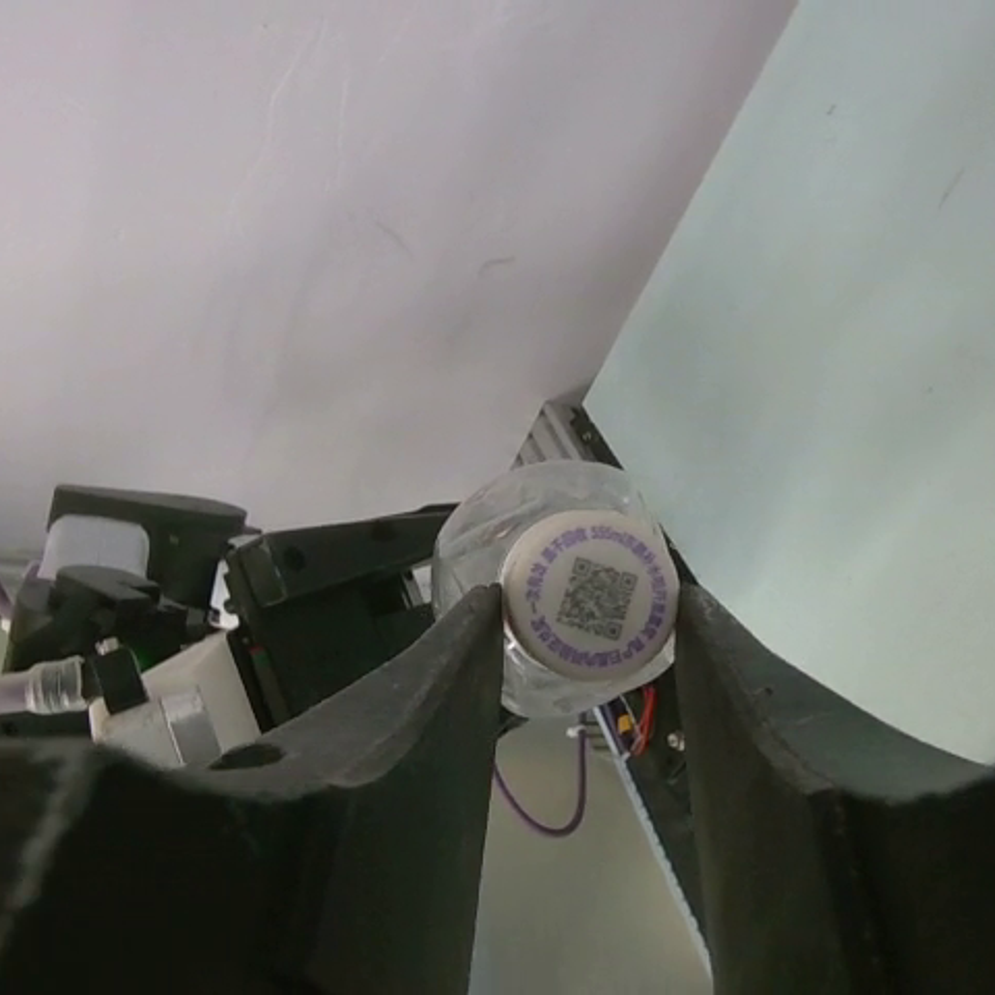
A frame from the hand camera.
[request] am I lined up on the bottle at (560, 529) to within 3.4 cm
Return a boolean.
[reply] True
[request] Quick sanity check: is the white cap at (589, 579) closer than 3 cm to the end effector tips? Return a boolean.
[reply] True
